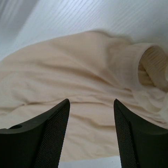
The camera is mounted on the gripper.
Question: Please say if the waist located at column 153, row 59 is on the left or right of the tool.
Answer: right

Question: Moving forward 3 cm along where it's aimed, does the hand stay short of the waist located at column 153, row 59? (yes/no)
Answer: yes

